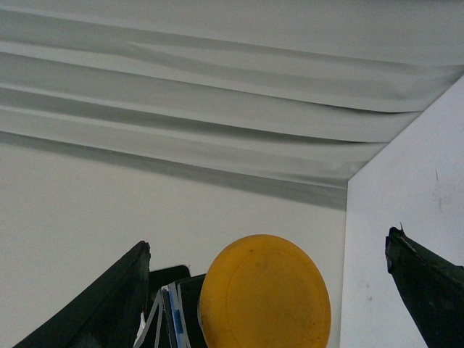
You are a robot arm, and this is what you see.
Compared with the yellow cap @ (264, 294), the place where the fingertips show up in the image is higher.
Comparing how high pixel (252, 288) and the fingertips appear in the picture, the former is lower.
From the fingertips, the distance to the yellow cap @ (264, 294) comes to 2.1 centimetres.
